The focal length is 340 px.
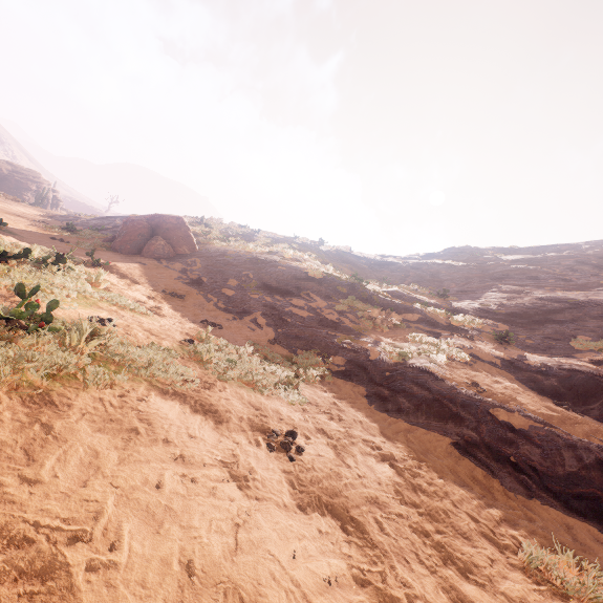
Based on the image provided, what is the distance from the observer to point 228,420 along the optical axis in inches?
152

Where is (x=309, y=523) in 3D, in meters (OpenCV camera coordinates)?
(0.06, 1.74, 2.63)

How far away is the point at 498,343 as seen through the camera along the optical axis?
11253 mm

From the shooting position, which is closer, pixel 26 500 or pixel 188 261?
pixel 26 500

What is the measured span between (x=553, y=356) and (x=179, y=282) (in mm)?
12788

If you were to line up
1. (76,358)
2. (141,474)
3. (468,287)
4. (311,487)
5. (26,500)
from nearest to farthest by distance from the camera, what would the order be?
(26,500)
(141,474)
(311,487)
(76,358)
(468,287)

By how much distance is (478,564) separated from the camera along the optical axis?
3.09m

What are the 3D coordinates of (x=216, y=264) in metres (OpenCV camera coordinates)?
(-3.90, -1.68, 15.34)

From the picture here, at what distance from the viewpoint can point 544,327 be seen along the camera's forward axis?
41.3 ft

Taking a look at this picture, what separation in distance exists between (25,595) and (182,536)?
0.79 metres

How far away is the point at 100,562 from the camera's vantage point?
158 cm

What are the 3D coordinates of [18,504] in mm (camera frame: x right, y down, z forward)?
(-1446, 1038, 1718)

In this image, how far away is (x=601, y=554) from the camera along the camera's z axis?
4.04m

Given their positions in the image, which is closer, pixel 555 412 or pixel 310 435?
pixel 310 435

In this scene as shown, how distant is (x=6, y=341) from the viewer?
3.39 metres

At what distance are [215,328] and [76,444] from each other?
659 centimetres

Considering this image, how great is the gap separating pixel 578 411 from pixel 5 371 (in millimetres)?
9536

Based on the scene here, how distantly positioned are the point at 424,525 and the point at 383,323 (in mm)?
8154

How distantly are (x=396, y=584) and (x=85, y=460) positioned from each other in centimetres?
232

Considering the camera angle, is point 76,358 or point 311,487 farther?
point 76,358

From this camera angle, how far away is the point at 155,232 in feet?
54.1

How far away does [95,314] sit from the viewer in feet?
19.4

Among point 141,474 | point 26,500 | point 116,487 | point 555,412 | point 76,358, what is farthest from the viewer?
point 555,412
